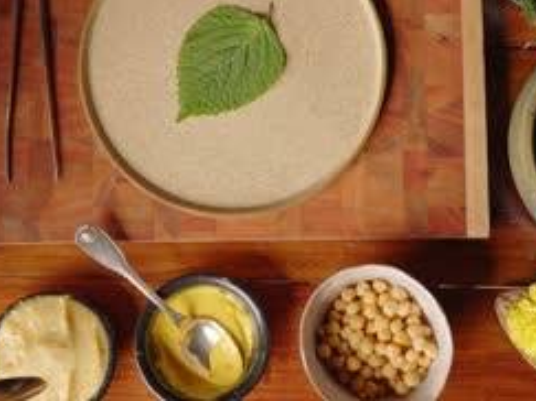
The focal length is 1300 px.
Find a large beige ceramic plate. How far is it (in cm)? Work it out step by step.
Pixel: (254, 131)
Endpoints: (82, 73), (384, 58)
Span in pixels = √((384 − 82)² + (73 − 58)²) = 302 px
Physical span ≈ 26.6 cm
Depth = focal length × physical span / span in pixels = 1300 × 26.6 / 302 = 114.5 cm
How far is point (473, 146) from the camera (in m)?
1.135
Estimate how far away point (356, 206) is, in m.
1.129
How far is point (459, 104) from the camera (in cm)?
114.1
